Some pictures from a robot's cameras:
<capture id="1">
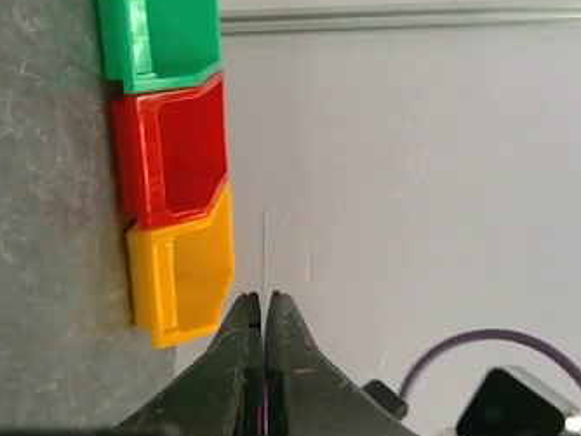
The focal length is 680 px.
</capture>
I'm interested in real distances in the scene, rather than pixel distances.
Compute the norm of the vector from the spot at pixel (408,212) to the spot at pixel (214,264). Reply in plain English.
They're about 28.7 cm apart.
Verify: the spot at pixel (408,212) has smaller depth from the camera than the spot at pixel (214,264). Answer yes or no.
No
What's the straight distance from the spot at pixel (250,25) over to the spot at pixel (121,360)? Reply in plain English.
That's roughly 57.3 cm.
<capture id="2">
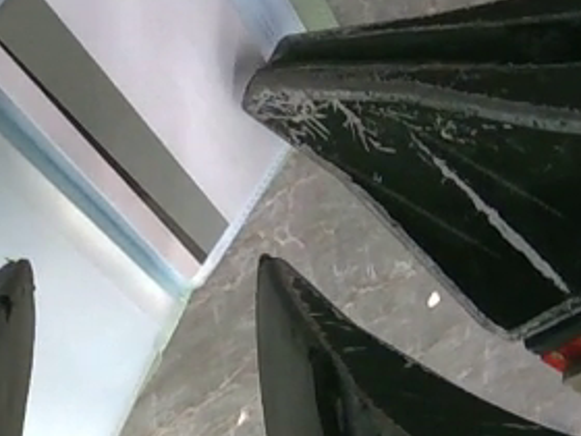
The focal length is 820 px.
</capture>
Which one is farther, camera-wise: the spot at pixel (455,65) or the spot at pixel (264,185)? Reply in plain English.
The spot at pixel (264,185), I'd say.
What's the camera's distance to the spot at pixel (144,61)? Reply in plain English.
That's 17.0 cm.
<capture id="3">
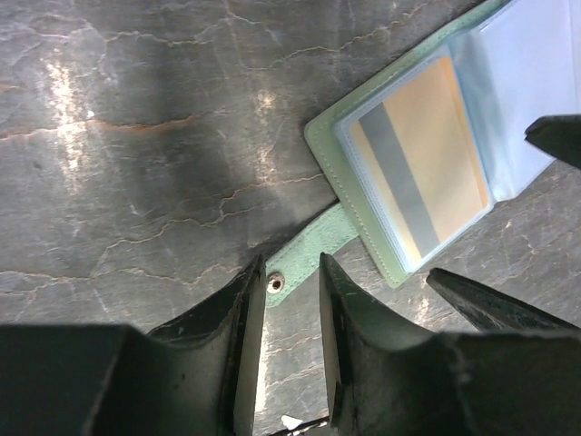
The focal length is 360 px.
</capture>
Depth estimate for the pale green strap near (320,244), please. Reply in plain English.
I'd estimate 16.9 cm.
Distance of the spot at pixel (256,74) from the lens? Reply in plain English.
The spot at pixel (256,74) sits about 13.1 cm away.
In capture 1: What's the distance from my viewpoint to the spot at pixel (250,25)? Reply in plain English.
Maybe 100.3 cm.
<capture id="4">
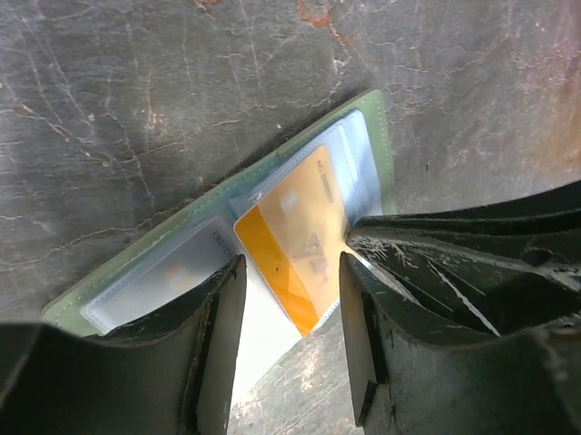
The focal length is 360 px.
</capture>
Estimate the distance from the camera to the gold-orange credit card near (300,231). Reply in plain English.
15.7 cm from the camera.
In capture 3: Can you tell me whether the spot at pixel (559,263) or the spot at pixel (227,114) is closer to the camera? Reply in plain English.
The spot at pixel (227,114).
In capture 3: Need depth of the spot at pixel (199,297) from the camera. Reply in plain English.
I'd say 15.8 cm.
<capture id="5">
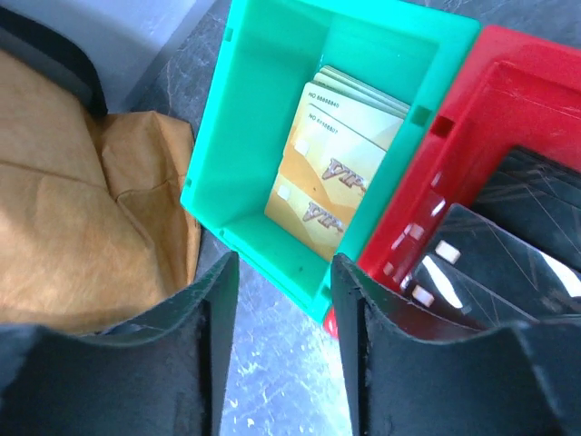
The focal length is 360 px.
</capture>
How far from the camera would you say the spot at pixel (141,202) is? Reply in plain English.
Roughly 30.0 cm from the viewpoint.
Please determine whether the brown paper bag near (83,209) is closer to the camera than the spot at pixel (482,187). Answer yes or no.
No
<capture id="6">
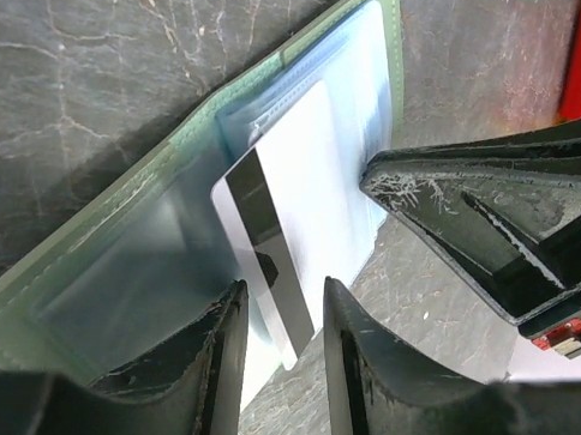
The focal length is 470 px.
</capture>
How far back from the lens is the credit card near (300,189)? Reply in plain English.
It's about 14.8 cm away.
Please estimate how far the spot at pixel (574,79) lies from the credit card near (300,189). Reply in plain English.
approx 41.0 cm
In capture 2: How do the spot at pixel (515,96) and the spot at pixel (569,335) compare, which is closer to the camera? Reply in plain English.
The spot at pixel (515,96), I think.
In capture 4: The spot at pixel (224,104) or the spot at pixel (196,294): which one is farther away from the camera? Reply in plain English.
The spot at pixel (224,104).
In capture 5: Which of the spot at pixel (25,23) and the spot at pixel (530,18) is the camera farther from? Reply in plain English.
I think the spot at pixel (25,23).
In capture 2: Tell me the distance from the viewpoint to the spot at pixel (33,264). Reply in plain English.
About 16.7 cm from the camera.
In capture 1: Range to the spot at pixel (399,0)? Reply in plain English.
The camera is 99.1 cm from the spot at pixel (399,0).
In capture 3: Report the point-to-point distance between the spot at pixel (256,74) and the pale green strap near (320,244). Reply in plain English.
About 8.0 cm, straight-line.
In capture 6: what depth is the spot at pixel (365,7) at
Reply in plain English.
I'd estimate 15.2 cm.
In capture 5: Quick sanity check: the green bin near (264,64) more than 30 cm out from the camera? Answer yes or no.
No
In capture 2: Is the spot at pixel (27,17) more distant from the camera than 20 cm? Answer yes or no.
No
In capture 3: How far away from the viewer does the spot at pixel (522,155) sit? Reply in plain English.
About 18.6 cm.
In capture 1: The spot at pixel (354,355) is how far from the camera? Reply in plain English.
The spot at pixel (354,355) sits about 86.9 cm away.
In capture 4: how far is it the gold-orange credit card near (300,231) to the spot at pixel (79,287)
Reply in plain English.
Just about 8.6 cm.
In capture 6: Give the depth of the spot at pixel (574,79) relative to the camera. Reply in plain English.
Somewhere near 44.0 cm.
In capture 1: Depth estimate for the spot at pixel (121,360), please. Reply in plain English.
The depth is 61.9 cm.
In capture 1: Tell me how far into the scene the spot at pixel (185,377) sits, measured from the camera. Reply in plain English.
About 9.8 cm from the camera.
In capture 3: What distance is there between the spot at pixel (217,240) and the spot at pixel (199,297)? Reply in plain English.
I'd say 2.9 cm.
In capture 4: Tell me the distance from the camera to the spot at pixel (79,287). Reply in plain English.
It's 12.2 cm away.
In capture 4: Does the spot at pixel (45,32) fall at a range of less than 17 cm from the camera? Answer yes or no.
Yes
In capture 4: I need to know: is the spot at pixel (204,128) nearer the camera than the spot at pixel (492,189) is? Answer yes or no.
Yes
